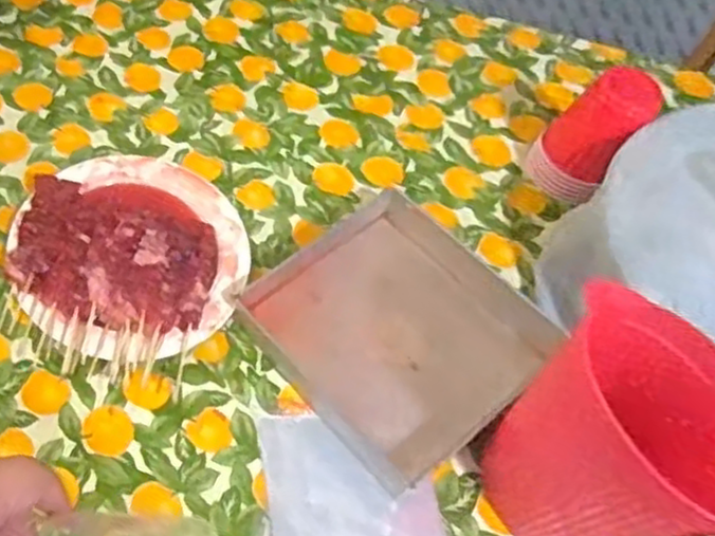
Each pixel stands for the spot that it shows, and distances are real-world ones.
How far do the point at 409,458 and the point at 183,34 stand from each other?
0.593 metres

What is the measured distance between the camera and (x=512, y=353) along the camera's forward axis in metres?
0.823

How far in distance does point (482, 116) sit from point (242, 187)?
33.1 cm

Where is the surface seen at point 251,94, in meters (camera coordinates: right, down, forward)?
(-0.132, -0.218, 0.936)

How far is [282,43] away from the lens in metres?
0.995

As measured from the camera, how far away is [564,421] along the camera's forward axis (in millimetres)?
638

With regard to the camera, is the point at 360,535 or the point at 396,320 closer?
the point at 360,535

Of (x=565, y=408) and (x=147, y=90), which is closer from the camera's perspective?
(x=565, y=408)

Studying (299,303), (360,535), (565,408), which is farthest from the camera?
(299,303)

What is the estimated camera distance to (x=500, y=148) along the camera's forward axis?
995mm

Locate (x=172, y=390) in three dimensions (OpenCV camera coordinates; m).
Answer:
(-0.178, 0.120, 0.723)

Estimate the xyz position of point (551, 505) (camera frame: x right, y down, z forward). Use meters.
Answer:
(0.146, 0.190, 0.692)

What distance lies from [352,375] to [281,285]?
11.5cm

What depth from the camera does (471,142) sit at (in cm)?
99.3

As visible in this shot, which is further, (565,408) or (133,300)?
(133,300)

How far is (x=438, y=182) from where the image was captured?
3.105ft

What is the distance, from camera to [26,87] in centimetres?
85.2

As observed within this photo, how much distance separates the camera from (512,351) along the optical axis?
2.709 ft

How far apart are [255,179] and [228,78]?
0.157 meters

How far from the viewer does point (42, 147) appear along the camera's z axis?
2.690ft

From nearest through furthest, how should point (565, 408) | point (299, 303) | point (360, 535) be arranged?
point (565, 408), point (360, 535), point (299, 303)

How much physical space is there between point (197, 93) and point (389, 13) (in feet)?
1.038

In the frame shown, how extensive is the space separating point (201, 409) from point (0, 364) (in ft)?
0.655
